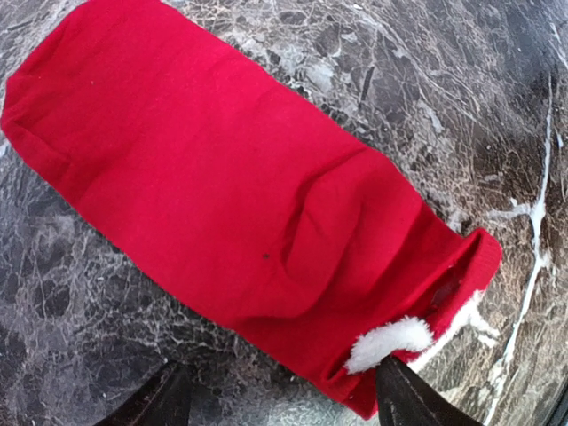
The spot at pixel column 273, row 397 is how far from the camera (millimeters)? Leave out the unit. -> 99
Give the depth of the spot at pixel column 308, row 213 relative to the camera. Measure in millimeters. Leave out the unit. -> 96
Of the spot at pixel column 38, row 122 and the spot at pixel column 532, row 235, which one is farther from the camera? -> spot at pixel column 532, row 235
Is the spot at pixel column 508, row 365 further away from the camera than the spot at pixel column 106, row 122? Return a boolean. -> true
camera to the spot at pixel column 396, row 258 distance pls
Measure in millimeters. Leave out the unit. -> 98
